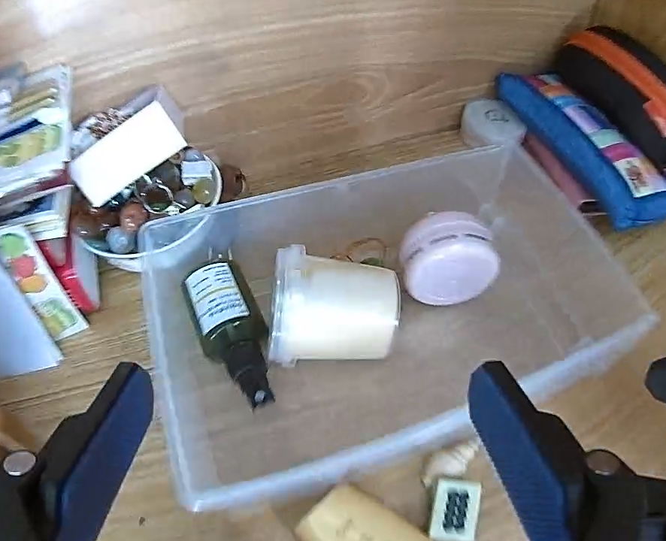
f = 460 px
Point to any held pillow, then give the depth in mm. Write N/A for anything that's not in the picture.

N/A

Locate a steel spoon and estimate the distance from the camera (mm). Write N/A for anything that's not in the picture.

N/A

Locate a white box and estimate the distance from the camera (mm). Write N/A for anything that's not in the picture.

(125, 151), 248 mm

